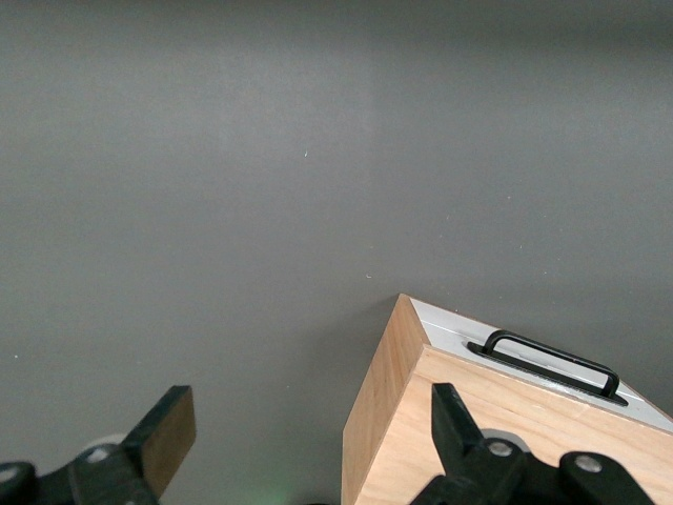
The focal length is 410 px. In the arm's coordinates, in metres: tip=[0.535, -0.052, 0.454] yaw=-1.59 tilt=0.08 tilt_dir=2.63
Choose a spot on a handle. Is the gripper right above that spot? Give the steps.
Handle: at (552, 364)
Going straight down, the gripper lands at: (344, 250)
Error right in the picture ≈ 0.259 m
Error up in the picture ≈ -0.128 m
Picture right, in the arm's axes = (cos(yaw), sin(yaw)) = (cos(-1.59), sin(-1.59)) = (-0.019, -1.000)
Picture up, in the arm's axes = (-sin(yaw), cos(yaw)) = (1.000, -0.019)
Move = error right · picture right + error up · picture up = 0.259 · (-0.019, -1.000) + (-0.128) · (1.000, -0.019) = (-0.133, -0.257) m
Target = tip + move = (0.535, -0.052) + (-0.133, -0.257) = (0.402, -0.309) m
Distance to move = √((-0.133)² + (-0.257)²) = 0.289 m
Lined up (within 0.02 m)? 0.289 ≥ 0.02, so no
